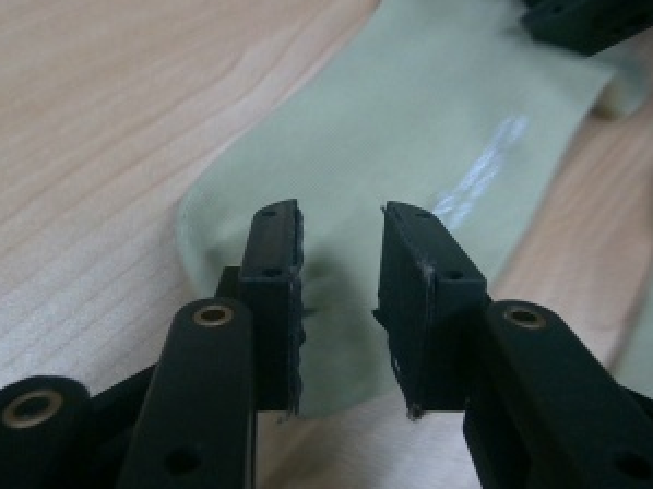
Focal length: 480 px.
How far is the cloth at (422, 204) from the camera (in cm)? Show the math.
Real size ≈ 7.5 cm
Edges: (302, 91), (496, 273)
Size in the image = √((496 - 302)² + (273 - 91)²) = 266 px
Distance from the camera = focal length × real size / size in the image = 480 × 7.5 / 266 = 13.5 cm
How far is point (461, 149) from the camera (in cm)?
13.8
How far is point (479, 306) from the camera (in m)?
0.073
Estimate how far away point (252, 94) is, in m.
0.147
